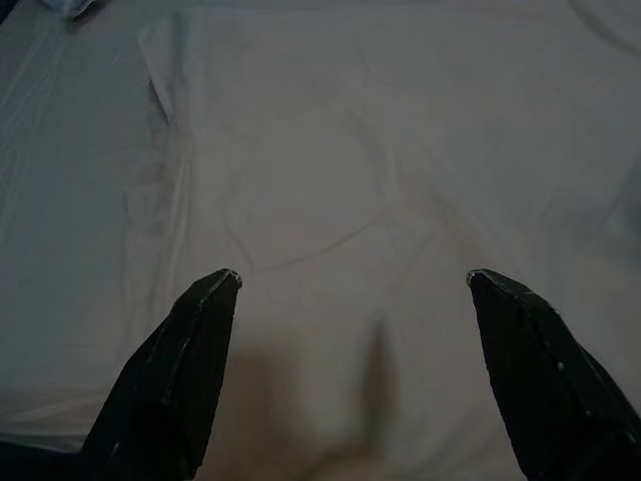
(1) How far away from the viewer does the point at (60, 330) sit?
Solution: I'd say 12.2 inches.
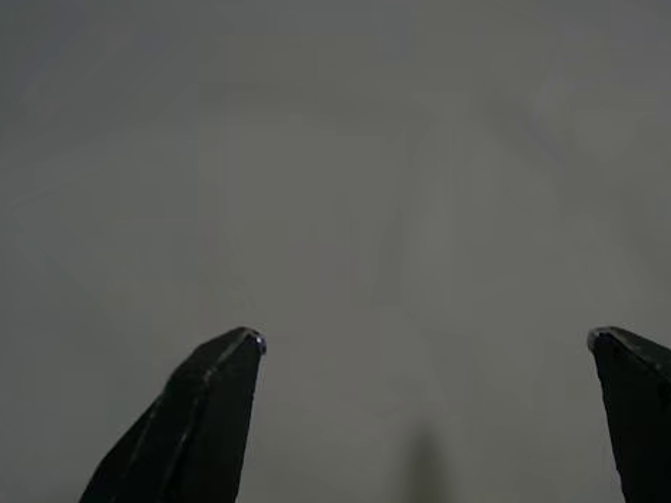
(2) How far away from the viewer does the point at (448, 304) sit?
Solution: I'd say 7.7 inches.
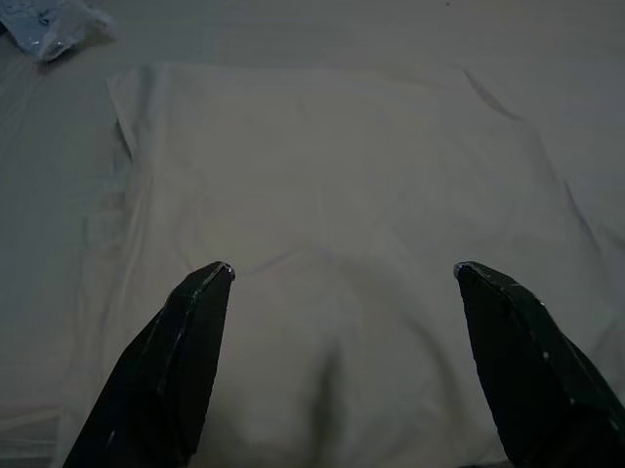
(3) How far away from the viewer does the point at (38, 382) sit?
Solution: I'd say 11.6 inches.
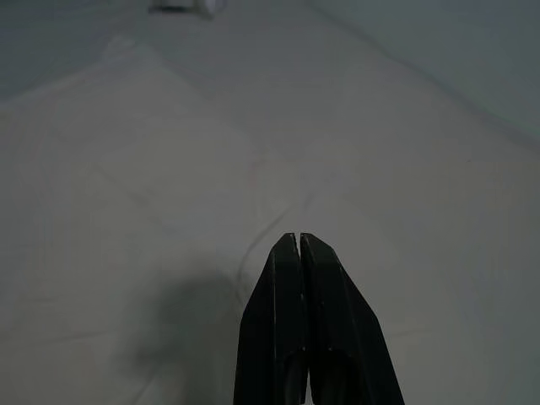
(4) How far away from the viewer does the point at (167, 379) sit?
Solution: I'd say 7.3 inches.
